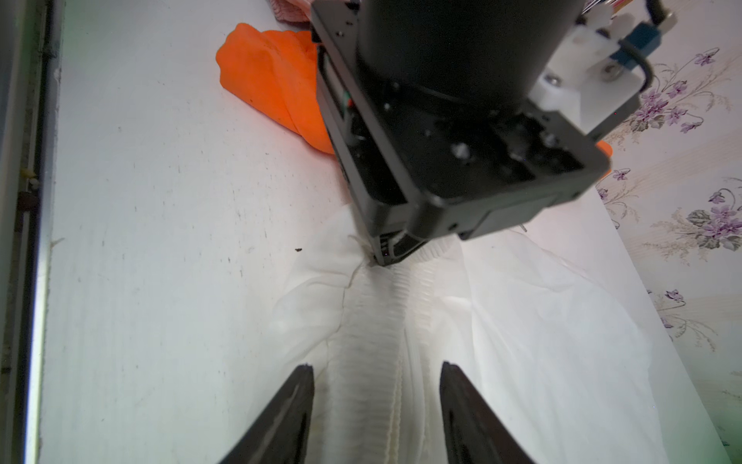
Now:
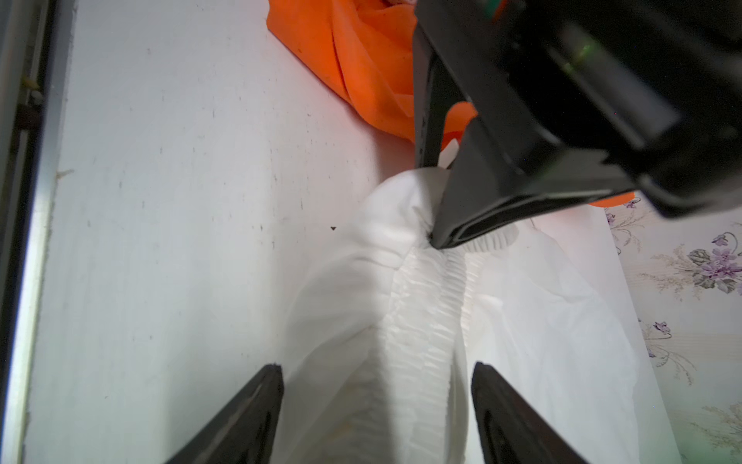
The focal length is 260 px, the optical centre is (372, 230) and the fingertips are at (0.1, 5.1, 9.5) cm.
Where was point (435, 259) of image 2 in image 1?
[382, 274]
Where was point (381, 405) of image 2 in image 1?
[339, 406]
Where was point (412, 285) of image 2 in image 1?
[363, 299]
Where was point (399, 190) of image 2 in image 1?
[339, 222]
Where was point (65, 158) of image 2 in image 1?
[57, 229]
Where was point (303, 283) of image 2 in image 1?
[271, 305]
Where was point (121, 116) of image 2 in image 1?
[100, 186]
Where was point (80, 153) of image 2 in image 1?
[69, 222]
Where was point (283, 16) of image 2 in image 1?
[233, 74]
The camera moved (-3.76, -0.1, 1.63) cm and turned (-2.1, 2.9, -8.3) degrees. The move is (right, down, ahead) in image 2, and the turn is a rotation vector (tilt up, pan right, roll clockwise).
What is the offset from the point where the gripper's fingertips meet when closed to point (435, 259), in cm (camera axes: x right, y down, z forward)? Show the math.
Same point in image 1: (382, 274)
Lens distortion: small
Corrected for the turn = (382, 274) rotated by (2.1, -2.9, 8.3) degrees = (363, 264)
Shift in x = 363 - 435 = -72 px
Pixels from centre = 363 - 372 = -9 px
Depth = (focal length · move right - pixels from centre · move ahead) / shift = (260 · (-3.76) - (-9) · 1.63) / (-72) = (-977.6 - (-14.67)) / (-72) = -962.93 / (-72) = 13.4 cm
Right of the camera = (x - centre x) · depth / focal length = (435 - 372) · 13.4 / 260 = 3.2 cm
Down from the camera = (y - centre y) · depth / focal length = (259 - 230) · 13.4 / 260 = 1.5 cm
Offset = (right, down, depth) - fingertips = (3.2, 1.5, 13.4) - (0.1, 5.1, 9.5) = (3.1, -3.6, 3.9) cm
If I closed now, would that point be between the fingertips? no
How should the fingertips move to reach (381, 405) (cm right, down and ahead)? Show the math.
Same point in image 1: (339, 406)
Lens distortion: small
Corrected for the turn = (339, 406) rotated by (2.1, -2.9, 8.3) degrees = (302, 387)
Shift in x = 302 - 381 = -79 px
Pixels from centre = 302 - 372 = -70 px
Depth = (focal length · move right - pixels from centre · move ahead) / shift = (260 · (-3.76) - (-70) · 1.63) / (-79) = (-977.6 - (-114.1)) / (-79) = -863.5 / (-79) = 10.9 cm
Right of the camera ≈ 0.4 cm
Down from the camera ≈ 6.8 cm
Offset = (right, down, depth) - fingertips = (0.4, 6.8, 10.9) - (0.1, 5.1, 9.5) = (0.3, 1.7, 1.4) cm
If I closed now, would that point be between the fingertips? no
